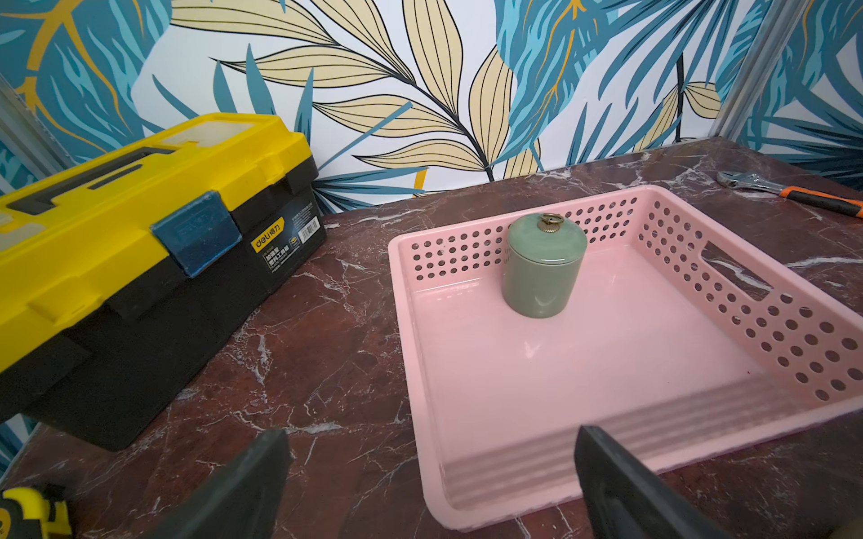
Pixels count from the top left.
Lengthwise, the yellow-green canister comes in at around 4.3 in.
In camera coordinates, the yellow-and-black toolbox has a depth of 10.2 in.
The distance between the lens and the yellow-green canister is 11.9 in.
